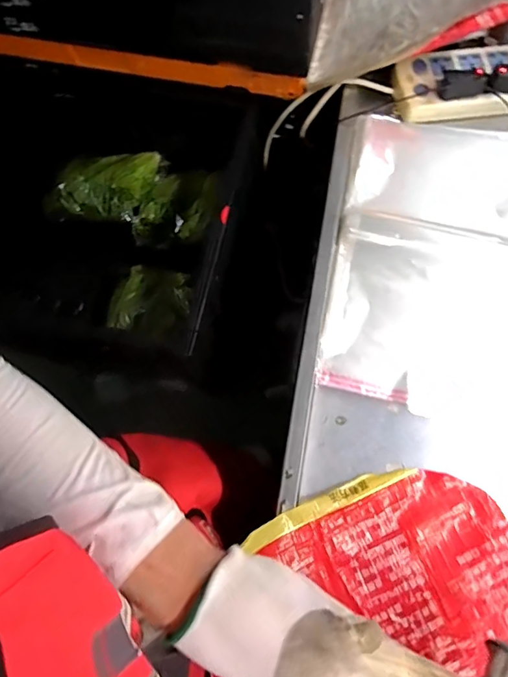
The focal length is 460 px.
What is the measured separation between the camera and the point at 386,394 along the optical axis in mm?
525

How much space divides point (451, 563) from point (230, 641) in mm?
297

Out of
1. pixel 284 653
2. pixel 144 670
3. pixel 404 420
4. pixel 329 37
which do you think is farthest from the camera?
pixel 329 37

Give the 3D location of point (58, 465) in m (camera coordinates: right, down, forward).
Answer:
(-0.122, 0.079, 0.302)

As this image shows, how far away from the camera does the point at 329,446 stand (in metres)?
0.52

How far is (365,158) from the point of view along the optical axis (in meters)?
0.62

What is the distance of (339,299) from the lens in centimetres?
55.8

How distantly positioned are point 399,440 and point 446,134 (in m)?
0.43

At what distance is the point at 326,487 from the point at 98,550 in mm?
278

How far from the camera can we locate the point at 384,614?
0.47 metres

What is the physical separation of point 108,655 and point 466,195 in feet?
2.00

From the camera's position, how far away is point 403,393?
529mm

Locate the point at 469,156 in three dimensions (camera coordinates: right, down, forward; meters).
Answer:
(0.297, -0.252, 0.612)

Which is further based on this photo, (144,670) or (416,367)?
(416,367)

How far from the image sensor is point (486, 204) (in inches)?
23.24

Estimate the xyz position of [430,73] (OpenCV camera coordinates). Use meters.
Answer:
(0.253, -0.381, 0.633)

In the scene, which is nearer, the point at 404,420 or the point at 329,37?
the point at 404,420

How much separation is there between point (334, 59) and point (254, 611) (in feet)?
2.27

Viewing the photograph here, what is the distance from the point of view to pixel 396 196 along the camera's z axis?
1.966 feet

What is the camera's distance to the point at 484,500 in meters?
0.49

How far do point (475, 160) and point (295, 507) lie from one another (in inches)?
20.05

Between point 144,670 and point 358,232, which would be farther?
point 358,232

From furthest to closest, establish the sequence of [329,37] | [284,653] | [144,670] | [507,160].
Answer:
[329,37] > [507,160] > [284,653] > [144,670]
